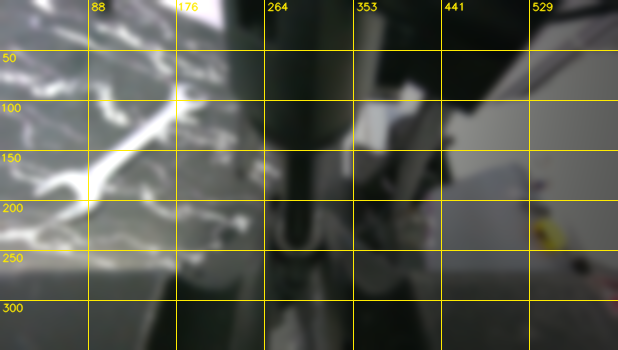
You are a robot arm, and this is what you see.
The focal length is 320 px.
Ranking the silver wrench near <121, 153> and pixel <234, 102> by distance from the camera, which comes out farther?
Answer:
pixel <234, 102>
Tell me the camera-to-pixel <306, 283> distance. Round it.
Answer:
13 centimeters
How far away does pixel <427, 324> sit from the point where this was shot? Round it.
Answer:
3 centimeters
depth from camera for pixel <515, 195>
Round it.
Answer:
65 centimeters
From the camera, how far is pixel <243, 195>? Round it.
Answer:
37 centimeters
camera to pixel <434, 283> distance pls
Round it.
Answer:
3 centimeters
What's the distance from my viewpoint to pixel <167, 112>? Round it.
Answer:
38 centimeters
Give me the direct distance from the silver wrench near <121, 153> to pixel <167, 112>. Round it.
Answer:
8 centimeters
